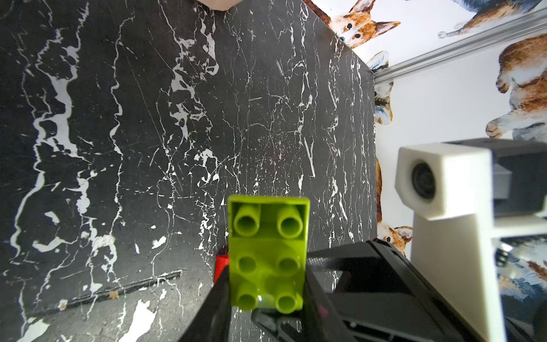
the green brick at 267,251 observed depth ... 0.080 m
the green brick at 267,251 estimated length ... 0.046 m
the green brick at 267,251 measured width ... 0.033 m
